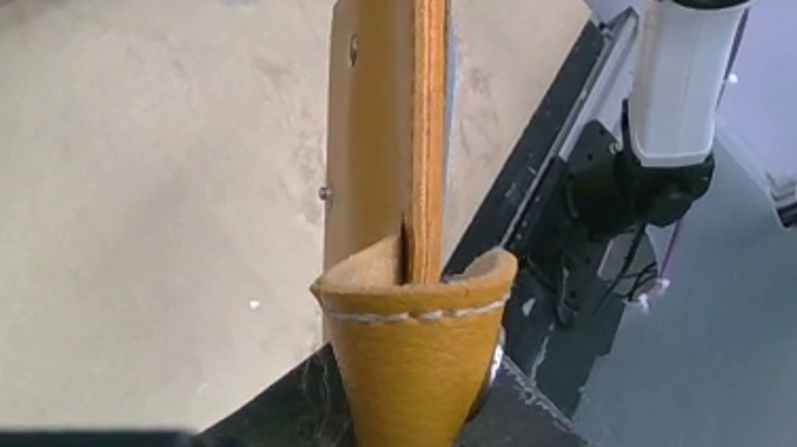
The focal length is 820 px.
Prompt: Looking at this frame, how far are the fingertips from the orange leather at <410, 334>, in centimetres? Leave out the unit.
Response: 6.7

